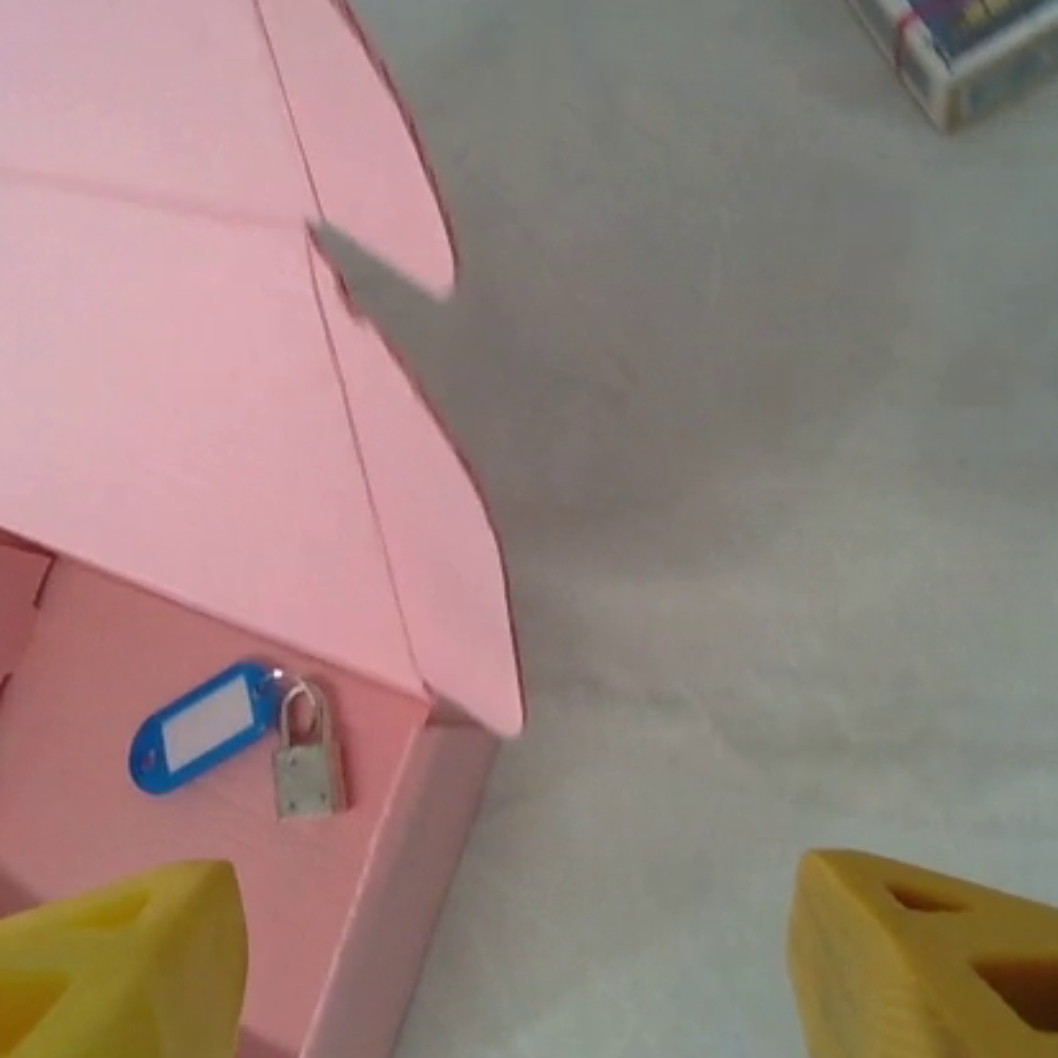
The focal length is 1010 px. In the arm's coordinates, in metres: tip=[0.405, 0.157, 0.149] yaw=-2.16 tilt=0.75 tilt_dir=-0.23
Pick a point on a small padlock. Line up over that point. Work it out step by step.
Small padlock: at (301, 764)
Spot straight below the gripper: (707, 831)
Error right in the picture ≈ -0.099 m
Error up in the picture ≈ 0.015 m
Picture right, in the arm's axes = (cos(yaw), sin(yaw)) = (cos(-2.16), sin(-2.16)) = (-0.556, -0.831)
Picture up, in the arm's axes = (-sin(yaw), cos(yaw)) = (0.831, -0.556)
Move = error right × picture right + error up × picture up = -0.099 × (-0.556, -0.831) + 0.015 × (0.831, -0.556) = (0.068, 0.074) m
Goal = tip + move = (0.405, 0.157) + (0.068, 0.074) = (0.473, 0.231) m
Length of the move = √(0.068² + 0.074²) = 0.100 m
Lined up before the move (within 0.02 m)? 0.100 ≥ 0.02, so no
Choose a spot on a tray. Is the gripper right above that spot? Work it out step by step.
Tray: at (101, 685)
Spot straight below the gripper: (707, 831)
Error right in the picture ≈ -0.166 m
Error up in the picture ≈ 0.038 m
Picture right, in the arm's axes = (cos(yaw), sin(yaw)) = (cos(-2.16), sin(-2.16)) = (-0.556, -0.831)
Picture up, in the arm's axes = (-sin(yaw), cos(yaw)) = (0.831, -0.556)
Move = error right × picture right + error up × picture up = -0.166 × (-0.556, -0.831) + 0.038 × (0.831, -0.556) = (0.124, 0.117) m
Goal = tip + move = (0.405, 0.157) + (0.124, 0.117) = (0.529, 0.274) m
Length of the move = √(0.124² + 0.117²) = 0.170 m
Lined up (within 0.02 m)? 0.170 ≥ 0.02, so no
